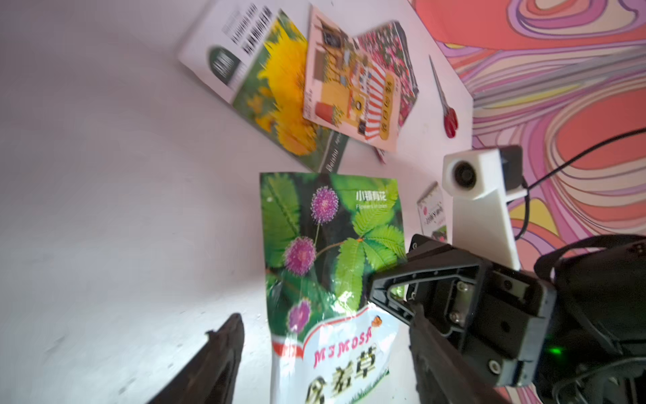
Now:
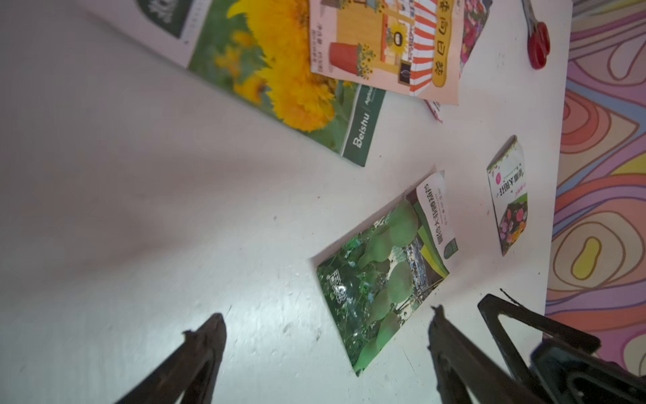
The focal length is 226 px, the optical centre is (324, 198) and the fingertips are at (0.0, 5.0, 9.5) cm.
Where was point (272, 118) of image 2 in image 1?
[276, 142]
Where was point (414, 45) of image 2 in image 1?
[368, 111]
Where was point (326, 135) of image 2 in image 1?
[309, 159]
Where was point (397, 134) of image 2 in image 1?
[355, 167]
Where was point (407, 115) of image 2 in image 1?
[362, 156]
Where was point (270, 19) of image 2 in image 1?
[281, 82]
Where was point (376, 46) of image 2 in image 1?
[344, 108]
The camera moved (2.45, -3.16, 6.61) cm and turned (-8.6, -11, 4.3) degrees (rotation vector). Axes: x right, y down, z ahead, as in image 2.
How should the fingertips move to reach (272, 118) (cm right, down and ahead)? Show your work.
In image 1: (276, 142)
Lens distortion: small
Corrected for the turn = (276, 142) rotated by (8.6, 11, -4.3) degrees = (313, 108)
Shift in x = 313 - 272 = 41 px
Pixels from centre = 313 - 324 = -11 px
Depth = (focal length * move right - pixels from centre * move ahead) / shift = (226 * 2.45 - (-11) * 6.61) / 41 = (553.7 - (-72.71)) / 41 = 626.41 / 41 = 15.3 cm
Right of the camera ≈ -3.5 cm
Down from the camera ≈ -5.1 cm
From the fingertips = (right, down, depth) - fingertips = (-3.5, -5.1, 15.3) - (0.0, 5.0, 9.5) = (-3.5, -10.1, 5.8) cm
Would closing now pinch that exact spot? no
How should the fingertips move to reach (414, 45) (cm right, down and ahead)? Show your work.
In image 1: (368, 111)
Lens distortion: small, but non-square pixels can throw off triangulation
Depth ≈ 20.8 cm
Right of the camera ≈ 8.3 cm
Down from the camera ≈ -13.2 cm
From the fingertips = (right, down, depth) - fingertips = (8.3, -13.2, 20.8) - (0.0, 5.0, 9.5) = (8.3, -18.2, 11.3) cm
Would closing now pinch that exact spot? no
